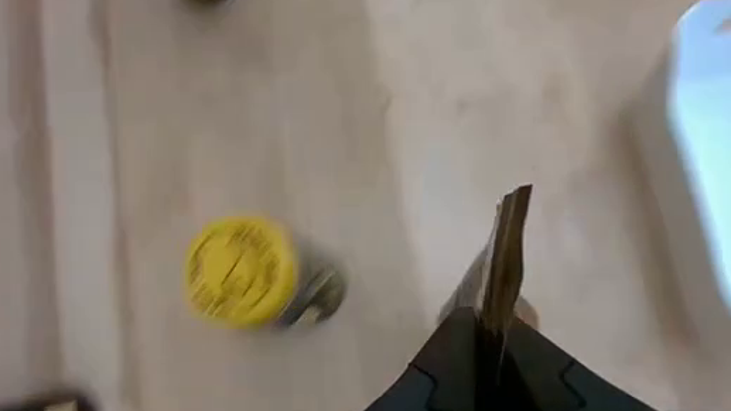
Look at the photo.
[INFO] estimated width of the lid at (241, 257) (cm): 4.7
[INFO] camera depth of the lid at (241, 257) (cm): 18.9
